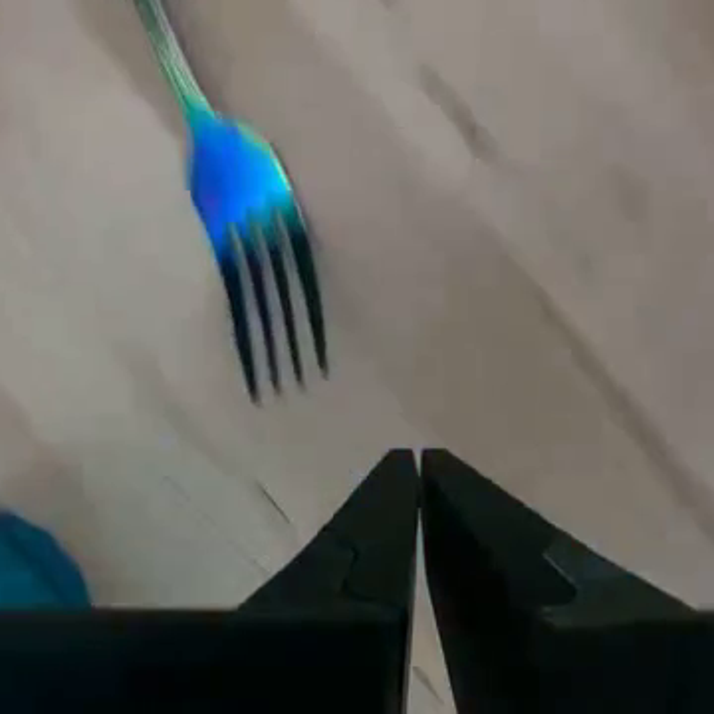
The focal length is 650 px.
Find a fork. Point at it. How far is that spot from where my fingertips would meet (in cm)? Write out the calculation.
Where the fingertips would meet: at (415, 468), depth: about 10.9 cm
Fork: at (240, 187), depth: about 15.9 cm
Ahead = object depth - fingertip depth = 15.9 - 10.9 = 5.0 cm
Right of the fingertips: about -3.8 cm
Down from the fingertips: about -6.1 cm
Straight-line distance = sqrt(ahead^2 + right^2 + down^2) = sqrt(5.0^2 + (-3.8)^2 + (-6.1)^2) = 8.8 cm
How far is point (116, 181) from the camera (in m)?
0.166
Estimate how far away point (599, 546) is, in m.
0.153
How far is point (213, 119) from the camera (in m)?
0.158
